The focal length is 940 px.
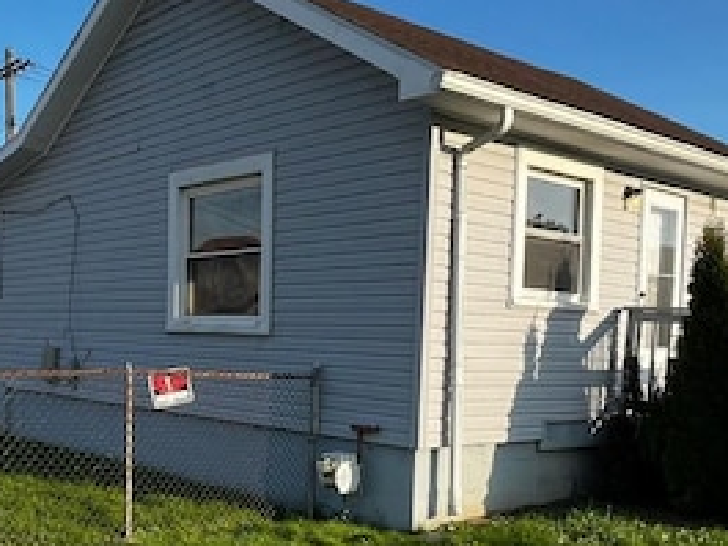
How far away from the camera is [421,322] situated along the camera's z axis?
679 centimetres

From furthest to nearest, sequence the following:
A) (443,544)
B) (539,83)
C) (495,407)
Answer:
(539,83)
(495,407)
(443,544)

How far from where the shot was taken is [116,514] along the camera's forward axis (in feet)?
22.0

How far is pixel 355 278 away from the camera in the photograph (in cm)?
729

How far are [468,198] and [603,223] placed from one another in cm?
173

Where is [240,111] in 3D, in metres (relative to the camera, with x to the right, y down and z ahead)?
(-1.10, -1.40, 8.32)

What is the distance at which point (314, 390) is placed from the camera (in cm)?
748

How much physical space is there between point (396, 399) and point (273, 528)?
130cm

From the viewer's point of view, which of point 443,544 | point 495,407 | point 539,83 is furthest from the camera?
point 539,83

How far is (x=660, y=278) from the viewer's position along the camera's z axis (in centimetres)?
916

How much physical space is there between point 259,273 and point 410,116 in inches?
78.8

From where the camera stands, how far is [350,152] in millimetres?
7408

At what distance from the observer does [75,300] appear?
10217 millimetres

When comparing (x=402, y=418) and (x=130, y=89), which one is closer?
(x=402, y=418)

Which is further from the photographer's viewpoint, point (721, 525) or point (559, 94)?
point (559, 94)

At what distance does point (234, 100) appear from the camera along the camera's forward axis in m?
8.38

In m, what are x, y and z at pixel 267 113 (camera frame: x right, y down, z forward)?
(-0.83, -1.32, 8.06)

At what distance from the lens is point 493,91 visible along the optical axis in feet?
22.1

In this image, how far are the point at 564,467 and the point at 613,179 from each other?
249 cm

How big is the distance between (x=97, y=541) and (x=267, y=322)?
2632 mm

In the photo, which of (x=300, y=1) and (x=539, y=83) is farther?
(x=539, y=83)

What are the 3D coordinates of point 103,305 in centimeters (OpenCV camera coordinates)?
(-278, 34, 975)

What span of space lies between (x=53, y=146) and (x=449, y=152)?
5748 mm
